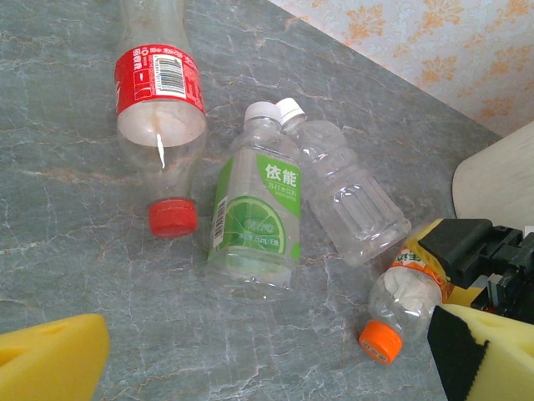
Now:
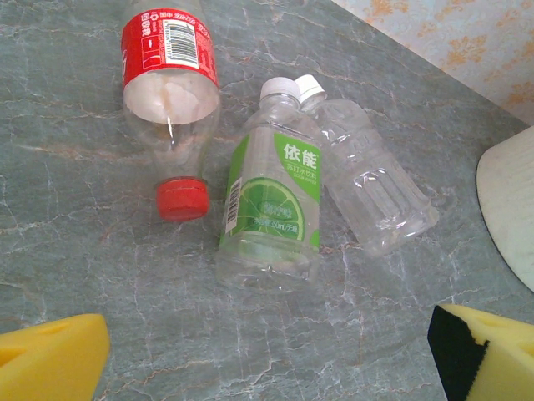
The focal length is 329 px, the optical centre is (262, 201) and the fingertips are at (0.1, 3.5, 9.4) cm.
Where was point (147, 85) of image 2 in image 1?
[139, 113]
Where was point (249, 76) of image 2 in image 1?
[235, 99]
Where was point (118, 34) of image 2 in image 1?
[111, 64]
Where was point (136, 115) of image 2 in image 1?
[129, 140]
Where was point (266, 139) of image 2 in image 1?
[249, 160]
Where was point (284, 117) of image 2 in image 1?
[266, 139]
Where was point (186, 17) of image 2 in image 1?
[174, 51]
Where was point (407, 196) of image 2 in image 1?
[381, 210]
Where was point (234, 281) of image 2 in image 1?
[221, 292]
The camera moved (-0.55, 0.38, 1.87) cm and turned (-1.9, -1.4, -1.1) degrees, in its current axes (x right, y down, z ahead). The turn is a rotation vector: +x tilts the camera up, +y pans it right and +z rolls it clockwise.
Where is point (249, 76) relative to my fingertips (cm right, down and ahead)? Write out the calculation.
In image 1: (235, 99)
Lens distortion: small
Without the rotation = (235, 99) rotated by (1.9, 1.4, 1.1) degrees = (245, 87)
Parallax in y = 87 − 76 = 11 px
Pixels from centre = 87 − 201 = -114 px
Depth = (focal length × move down − pixels from centre × move ahead) ÷ parallax = (329 × 0.38 − (-114) × 1.87) ÷ 11 = (125.02 − (-213.18)) ÷ 11 = 338.2 ÷ 11 = 30.7 cm
Right of the camera = (x − centre x) × depth ÷ focal length = (249 − 262) × 30.7 ÷ 329 = -1.2 cm
Down from the camera = (y − centre y) × depth ÷ focal length = (76 − 201) × 30.7 ÷ 329 = -11.7 cm
From the fingertips = (right, down, depth) − fingertips = (-1.2, -11.7, 30.7) − (0.1, 3.5, 9.4) = (-1.3, -15.2, 21.3) cm
Between the fingers? no
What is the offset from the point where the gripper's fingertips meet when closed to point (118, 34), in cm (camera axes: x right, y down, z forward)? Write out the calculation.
In image 1: (111, 64)
Lens distortion: small
Without the rotation = (111, 64) rotated by (1.9, 1.4, 1.1) degrees = (121, 50)
Parallax in y = 50 − 34 = 16 px
Pixels from centre = 50 − 201 = -151 px
Depth = (focal length × move down − pixels from centre × move ahead) ÷ parallax = (329 × 0.38 − (-151) × 1.87) ÷ 16 = (125.02 − (-282.37)) ÷ 16 = 407.39 ÷ 16 = 25.5 cm
Right of the camera ≈ -11.3 cm
Down from the camera ≈ -13.1 cm
From the fingertips = (right, down, depth) − fingertips = (-11.3, -13.1, 25.5) − (0.1, 3.5, 9.4) = (-11.4, -16.6, 16.1) cm
Between the fingers? no
